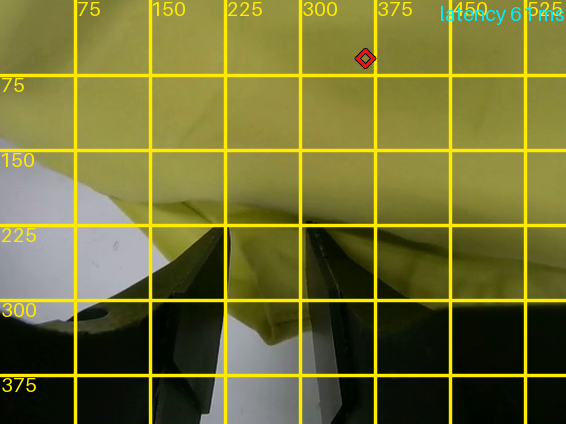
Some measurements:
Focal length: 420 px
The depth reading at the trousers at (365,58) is 141 mm.
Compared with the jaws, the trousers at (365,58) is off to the right.
